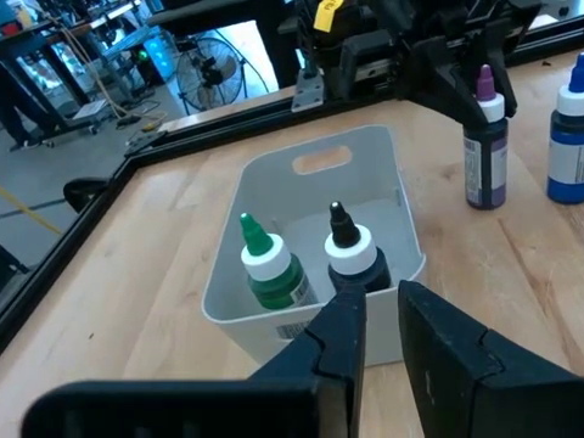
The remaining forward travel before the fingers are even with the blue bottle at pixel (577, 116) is 19 cm.
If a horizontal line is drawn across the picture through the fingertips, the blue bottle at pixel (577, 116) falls above it.
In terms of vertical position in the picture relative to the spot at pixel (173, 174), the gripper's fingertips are further down.
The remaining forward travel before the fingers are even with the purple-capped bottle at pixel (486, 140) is 22 cm.
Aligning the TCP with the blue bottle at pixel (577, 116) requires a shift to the right.
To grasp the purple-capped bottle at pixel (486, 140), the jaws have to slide right.
